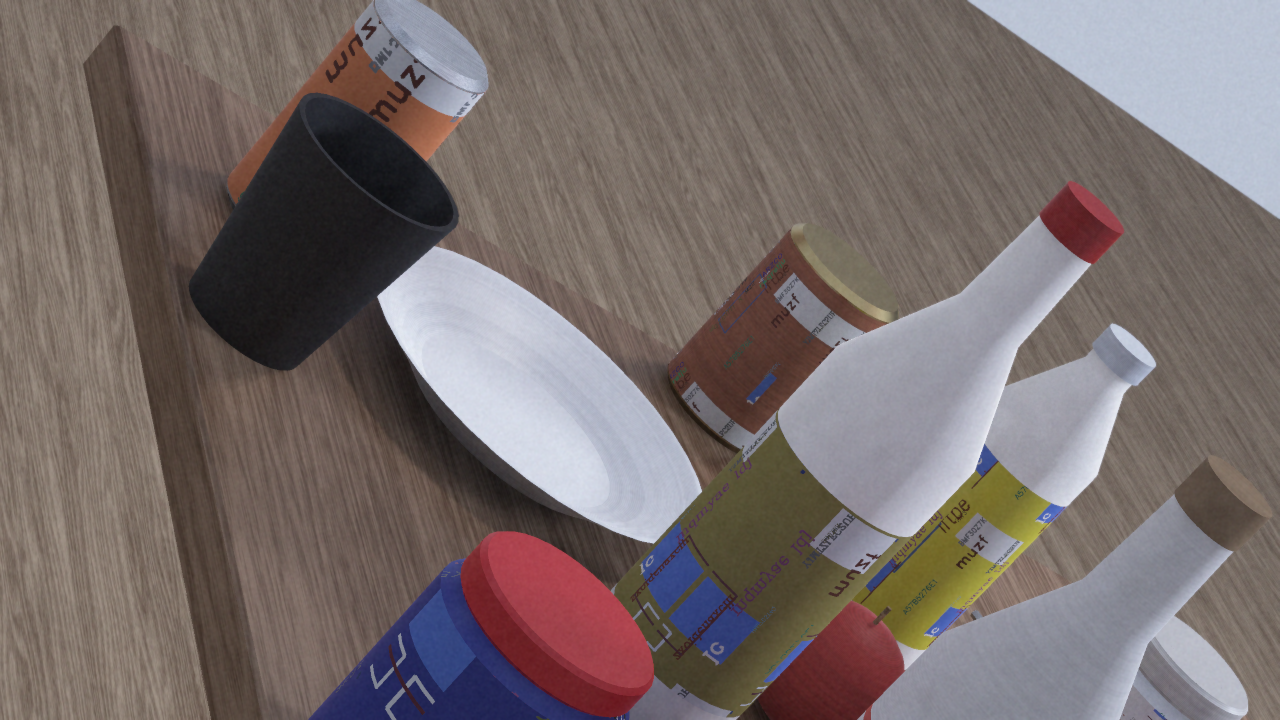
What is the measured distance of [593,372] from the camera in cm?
167.5

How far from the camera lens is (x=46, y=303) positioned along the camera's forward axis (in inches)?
117.75

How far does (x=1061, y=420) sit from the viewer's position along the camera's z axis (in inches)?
64.84

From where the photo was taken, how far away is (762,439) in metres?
1.38

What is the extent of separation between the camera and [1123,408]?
521.1cm

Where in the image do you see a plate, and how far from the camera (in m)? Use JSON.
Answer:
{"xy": [537, 398], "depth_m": 1.638}

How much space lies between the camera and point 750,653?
4.554ft

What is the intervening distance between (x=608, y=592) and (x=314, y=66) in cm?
274.1

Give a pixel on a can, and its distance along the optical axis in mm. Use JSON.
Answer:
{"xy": [777, 332], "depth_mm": 1748}

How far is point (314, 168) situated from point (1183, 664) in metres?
0.44

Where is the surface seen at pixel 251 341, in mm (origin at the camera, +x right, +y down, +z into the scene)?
(-167, -8, 1454)

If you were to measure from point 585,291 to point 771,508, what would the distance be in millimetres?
2600

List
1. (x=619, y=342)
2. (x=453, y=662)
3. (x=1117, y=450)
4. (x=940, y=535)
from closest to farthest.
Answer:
(x=453, y=662)
(x=940, y=535)
(x=619, y=342)
(x=1117, y=450)

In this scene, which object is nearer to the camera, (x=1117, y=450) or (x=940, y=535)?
(x=940, y=535)

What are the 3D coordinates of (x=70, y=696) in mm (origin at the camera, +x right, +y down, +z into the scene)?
(-426, 252, 2529)

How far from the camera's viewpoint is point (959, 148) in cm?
576.5

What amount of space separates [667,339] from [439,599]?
9.353ft

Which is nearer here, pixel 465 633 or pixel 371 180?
pixel 465 633

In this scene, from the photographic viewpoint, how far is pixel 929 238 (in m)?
5.19
